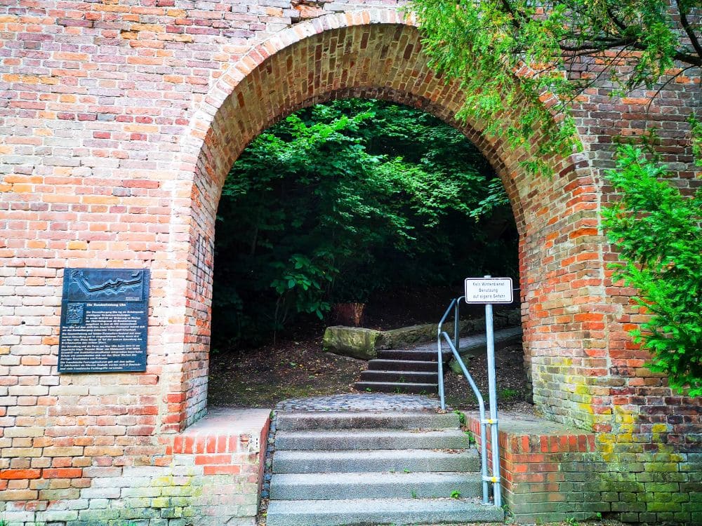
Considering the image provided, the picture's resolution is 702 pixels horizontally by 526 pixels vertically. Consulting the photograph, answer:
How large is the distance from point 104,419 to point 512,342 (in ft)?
25.7

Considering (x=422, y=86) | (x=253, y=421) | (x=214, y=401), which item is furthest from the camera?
(x=214, y=401)

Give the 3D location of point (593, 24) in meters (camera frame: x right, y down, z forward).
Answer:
(1.90, -1.86, 3.50)

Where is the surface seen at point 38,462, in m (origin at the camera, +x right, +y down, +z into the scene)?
(-2.58, 1.65, 3.70)

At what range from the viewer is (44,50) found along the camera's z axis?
4070mm

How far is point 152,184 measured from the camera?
160 inches

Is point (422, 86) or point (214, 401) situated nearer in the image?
point (422, 86)

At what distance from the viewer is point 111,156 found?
4055 mm

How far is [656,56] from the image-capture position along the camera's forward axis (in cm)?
392

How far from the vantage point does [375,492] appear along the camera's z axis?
4246mm

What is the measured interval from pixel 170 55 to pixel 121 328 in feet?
8.40

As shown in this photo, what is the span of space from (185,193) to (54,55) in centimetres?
173

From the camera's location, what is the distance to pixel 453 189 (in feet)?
31.1

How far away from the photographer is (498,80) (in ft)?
11.9

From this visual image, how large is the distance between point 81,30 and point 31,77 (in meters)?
0.62

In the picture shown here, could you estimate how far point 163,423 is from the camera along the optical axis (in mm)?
3852

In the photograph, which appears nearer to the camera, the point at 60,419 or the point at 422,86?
the point at 60,419

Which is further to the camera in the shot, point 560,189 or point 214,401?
point 214,401

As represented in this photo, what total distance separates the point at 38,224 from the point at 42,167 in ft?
1.68

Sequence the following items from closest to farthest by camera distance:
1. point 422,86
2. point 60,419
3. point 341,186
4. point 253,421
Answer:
point 60,419 → point 253,421 → point 422,86 → point 341,186

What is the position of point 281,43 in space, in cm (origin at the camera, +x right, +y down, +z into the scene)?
(-68, -214, 436)

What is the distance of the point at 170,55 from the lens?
422 cm

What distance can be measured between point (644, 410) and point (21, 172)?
6.12 m
